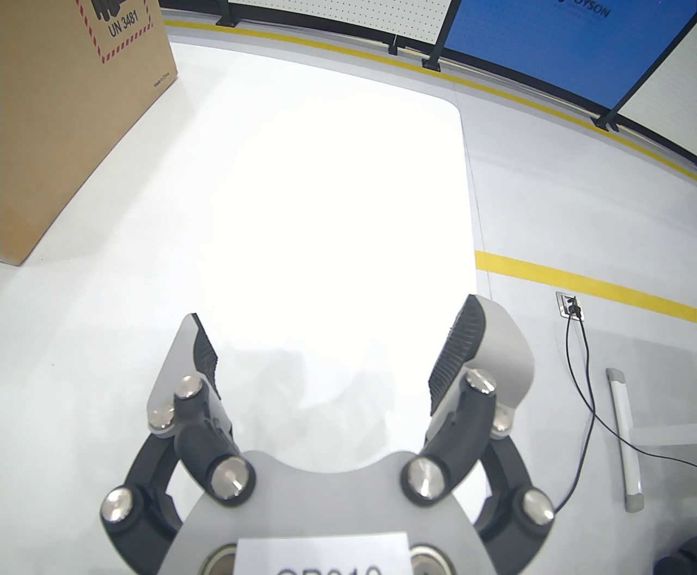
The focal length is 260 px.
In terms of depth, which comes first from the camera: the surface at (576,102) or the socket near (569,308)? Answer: socket near (569,308)
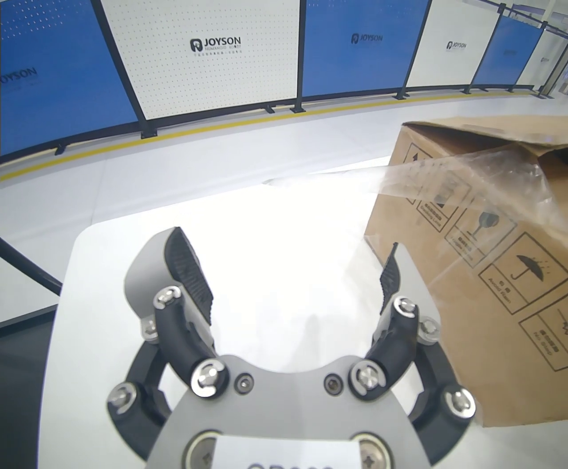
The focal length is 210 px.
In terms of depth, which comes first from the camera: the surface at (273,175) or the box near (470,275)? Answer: box near (470,275)
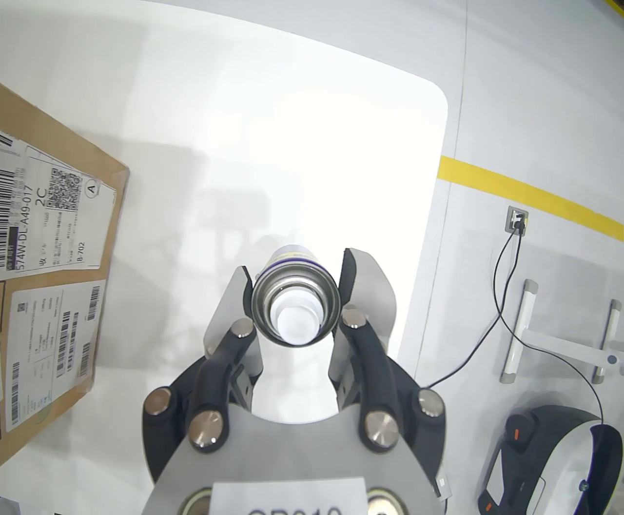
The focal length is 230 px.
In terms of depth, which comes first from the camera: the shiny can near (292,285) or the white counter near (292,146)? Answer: shiny can
